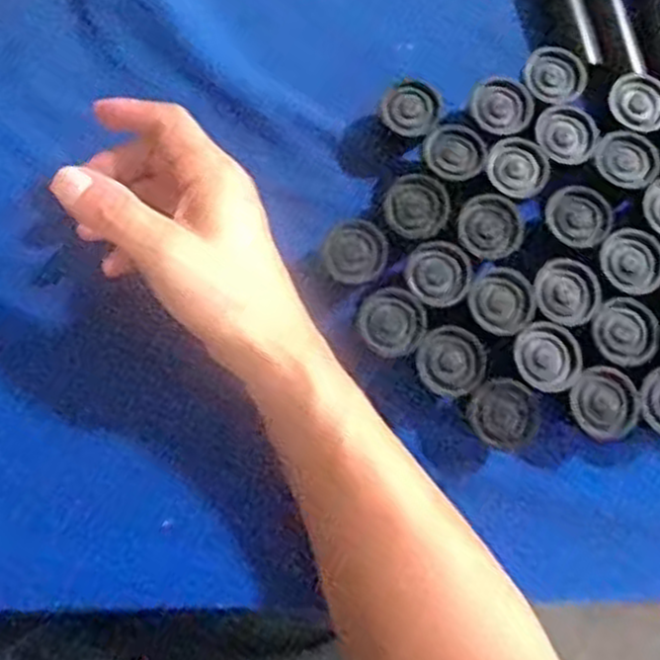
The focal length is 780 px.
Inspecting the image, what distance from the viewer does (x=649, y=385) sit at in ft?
1.37

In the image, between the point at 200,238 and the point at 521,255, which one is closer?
the point at 200,238

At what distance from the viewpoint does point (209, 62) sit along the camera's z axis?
0.46 metres

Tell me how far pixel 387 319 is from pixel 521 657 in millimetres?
160

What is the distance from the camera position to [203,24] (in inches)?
17.93

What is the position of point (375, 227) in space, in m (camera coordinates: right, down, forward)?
(0.025, -0.058, 0.420)

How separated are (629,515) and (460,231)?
7.11 inches

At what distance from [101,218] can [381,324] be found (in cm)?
15.5

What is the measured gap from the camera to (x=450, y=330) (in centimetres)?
41.9

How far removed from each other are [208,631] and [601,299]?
29.7cm

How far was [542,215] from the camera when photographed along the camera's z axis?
1.385 feet

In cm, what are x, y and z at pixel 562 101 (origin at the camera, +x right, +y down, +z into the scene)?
(13.5, -13.3, 42.8)

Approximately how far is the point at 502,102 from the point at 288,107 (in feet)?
0.42

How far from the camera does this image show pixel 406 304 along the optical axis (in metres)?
0.42

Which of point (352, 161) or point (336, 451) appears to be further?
point (352, 161)

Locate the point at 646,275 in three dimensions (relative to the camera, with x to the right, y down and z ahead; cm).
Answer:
(17.2, -3.3, 42.1)

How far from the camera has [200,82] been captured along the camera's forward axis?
45.5cm

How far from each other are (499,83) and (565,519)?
0.799ft

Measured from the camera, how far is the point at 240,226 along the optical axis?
1.204ft

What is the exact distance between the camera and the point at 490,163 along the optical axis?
1.389 feet

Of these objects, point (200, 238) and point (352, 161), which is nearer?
point (200, 238)
